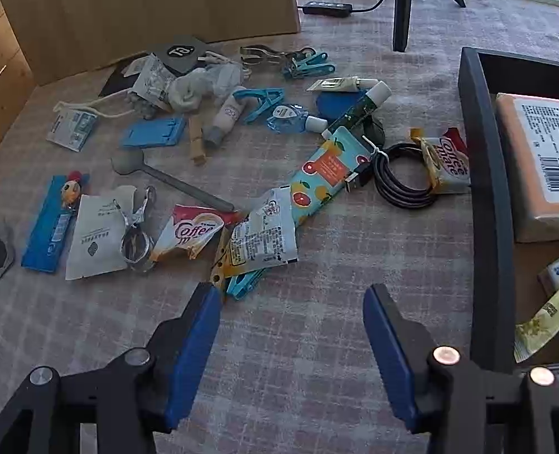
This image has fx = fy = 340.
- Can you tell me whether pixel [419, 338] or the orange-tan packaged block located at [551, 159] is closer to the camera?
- Pixel [419, 338]
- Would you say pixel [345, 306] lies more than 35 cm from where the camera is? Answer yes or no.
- No
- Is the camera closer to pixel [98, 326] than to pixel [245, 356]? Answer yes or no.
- No
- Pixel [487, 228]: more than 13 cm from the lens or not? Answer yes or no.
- Yes
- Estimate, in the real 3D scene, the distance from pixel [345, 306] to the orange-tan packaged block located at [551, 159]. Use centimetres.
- 18.0 cm
